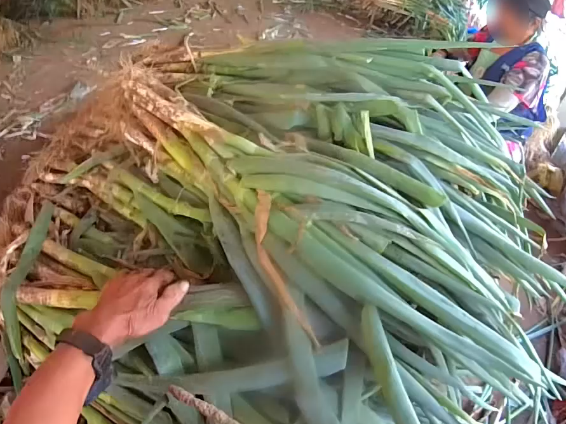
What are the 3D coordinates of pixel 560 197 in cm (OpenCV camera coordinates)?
(134.0, -8.0, 154.4)

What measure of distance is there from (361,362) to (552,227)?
1473 millimetres

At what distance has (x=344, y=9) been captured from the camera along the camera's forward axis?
3.90 meters

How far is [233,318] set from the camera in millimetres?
486

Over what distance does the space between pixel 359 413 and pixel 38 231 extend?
612 millimetres

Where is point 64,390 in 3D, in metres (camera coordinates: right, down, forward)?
(-0.207, 0.168, 0.300)

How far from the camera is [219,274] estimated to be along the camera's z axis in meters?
0.59

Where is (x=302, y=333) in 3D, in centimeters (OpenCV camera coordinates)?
(2.3, 14.5, 45.1)

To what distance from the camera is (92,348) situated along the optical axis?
355 mm

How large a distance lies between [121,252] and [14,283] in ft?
0.66

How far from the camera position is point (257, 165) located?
54.1cm

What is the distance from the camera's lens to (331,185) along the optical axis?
50.4 cm

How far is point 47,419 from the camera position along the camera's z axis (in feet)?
0.87

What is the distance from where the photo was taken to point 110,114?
709 mm

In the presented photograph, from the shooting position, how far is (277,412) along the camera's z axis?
1.502 feet

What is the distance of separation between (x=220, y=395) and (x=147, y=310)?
14.4 cm
